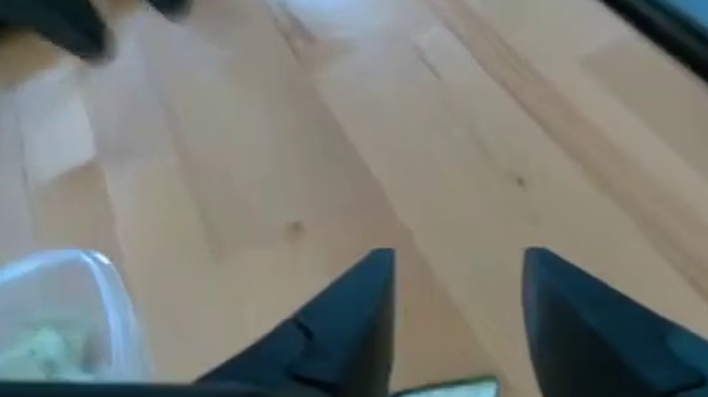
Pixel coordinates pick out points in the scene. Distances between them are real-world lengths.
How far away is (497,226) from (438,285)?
1.67 inches

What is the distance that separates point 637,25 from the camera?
328mm

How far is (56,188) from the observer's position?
35.3 cm

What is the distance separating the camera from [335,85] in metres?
0.350

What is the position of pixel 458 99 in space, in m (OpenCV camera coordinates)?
(0.062, -0.058, 0.324)

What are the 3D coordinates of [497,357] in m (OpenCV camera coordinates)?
(0.063, 0.069, 0.243)

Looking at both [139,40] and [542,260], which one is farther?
[139,40]

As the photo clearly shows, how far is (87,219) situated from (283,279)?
0.131 meters

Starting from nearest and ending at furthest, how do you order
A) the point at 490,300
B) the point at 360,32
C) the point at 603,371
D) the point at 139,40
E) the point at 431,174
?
the point at 603,371 → the point at 490,300 → the point at 431,174 → the point at 360,32 → the point at 139,40

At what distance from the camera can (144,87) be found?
1.268ft

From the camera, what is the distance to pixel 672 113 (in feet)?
0.948

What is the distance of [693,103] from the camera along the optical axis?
0.952ft

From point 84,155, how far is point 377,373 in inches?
12.99

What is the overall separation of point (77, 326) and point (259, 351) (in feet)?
0.875

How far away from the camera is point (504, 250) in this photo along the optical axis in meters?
0.269

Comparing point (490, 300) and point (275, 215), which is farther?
point (275, 215)

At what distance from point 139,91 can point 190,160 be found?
0.081m

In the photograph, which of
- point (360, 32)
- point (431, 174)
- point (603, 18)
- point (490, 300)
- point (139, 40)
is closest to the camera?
point (490, 300)

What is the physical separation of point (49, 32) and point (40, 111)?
0.340 metres

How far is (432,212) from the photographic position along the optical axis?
288mm

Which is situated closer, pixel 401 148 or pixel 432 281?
pixel 432 281

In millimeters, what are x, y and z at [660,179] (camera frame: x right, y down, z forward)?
(154, -10, 271)

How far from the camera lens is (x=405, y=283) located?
27.1cm
